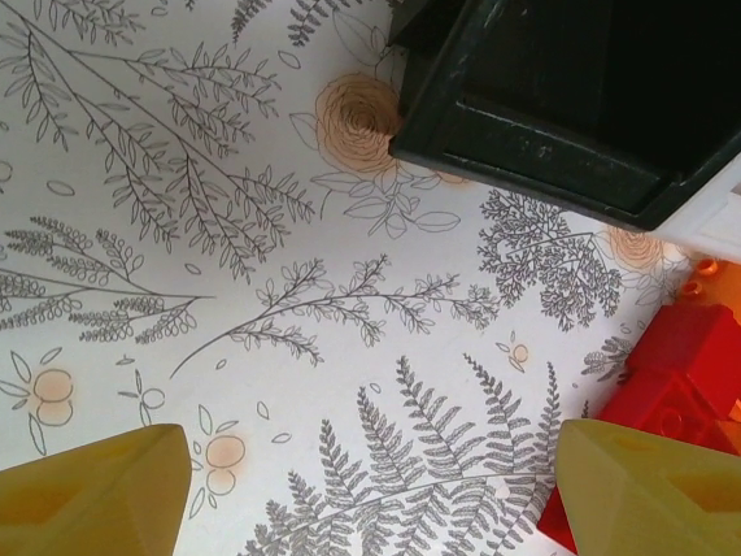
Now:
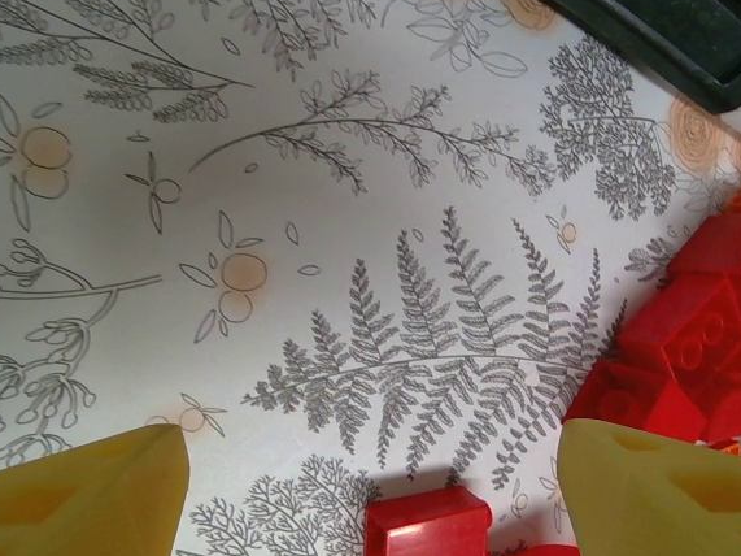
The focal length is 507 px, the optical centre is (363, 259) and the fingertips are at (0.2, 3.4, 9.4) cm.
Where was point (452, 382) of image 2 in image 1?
[424, 509]
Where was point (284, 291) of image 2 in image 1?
[262, 460]
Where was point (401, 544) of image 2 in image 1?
out of view
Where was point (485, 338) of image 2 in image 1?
[451, 464]
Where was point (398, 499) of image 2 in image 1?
out of view
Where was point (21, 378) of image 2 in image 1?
out of view
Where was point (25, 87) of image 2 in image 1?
[33, 342]
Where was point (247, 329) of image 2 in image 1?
[233, 498]
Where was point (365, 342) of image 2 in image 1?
[338, 489]
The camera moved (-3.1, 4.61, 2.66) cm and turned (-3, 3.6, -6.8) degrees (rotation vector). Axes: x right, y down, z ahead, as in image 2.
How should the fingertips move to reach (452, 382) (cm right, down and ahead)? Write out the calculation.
In image 1: (424, 509)
Lens distortion: small
Corrected for the turn = (424, 509) rotated by (3, -3.6, 6.8) degrees = (363, 479)
Disparity in y = 479 - 382 = 97 px
Pixels from centre = 479 - 259 = 220 px
Depth = (focal length · move down - pixels from centre · move ahead) / disparity = (507 · 4.61 - 220 · 2.66) / 97 = (2337.27 - 585.2) / 97 = 1752.07 / 97 = 18.1 cm
Right of the camera = (x - centre x) · depth / focal length = (452 - 363) · 18.1 / 507 = 3.2 cm
Down from the camera = (y - centre y) · depth / focal length = (382 - 259) · 18.1 / 507 = 4.4 cm
From the fingertips = (right, down, depth) - fingertips = (3.2, 4.4, 18.1) - (0.2, 3.4, 9.4) = (3.0, 1.0, 8.7) cm
Is that point where the fingertips would close? no
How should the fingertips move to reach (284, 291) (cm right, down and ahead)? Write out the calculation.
In image 1: (262, 460)
Lens distortion: small
Corrected for the turn = (262, 460) rotated by (3, -3.6, 6.8) degrees = (209, 418)
Disparity in y = 418 - 291 = 127 px
Pixels from centre = 418 - 259 = 159 px
Depth = (focal length · move down - pixels from centre · move ahead) / disparity = (507 · 4.61 - 159 · 2.66) / 127 = (2337.27 - 422.94) / 127 = 1914.33 / 127 = 15.1 cm
Right of the camera = (x - centre x) · depth / focal length = (284 - 363) · 15.1 / 507 = -2.4 cm
Down from the camera = (y - centre y) · depth / focal length = (291 - 259) · 15.1 / 507 = 1.0 cm
From the fingertips = (right, down, depth) - fingertips = (-2.4, 1.0, 15.1) - (0.2, 3.4, 9.4) = (-2.6, -2.4, 5.7) cm
Is that point where the fingertips would close? no
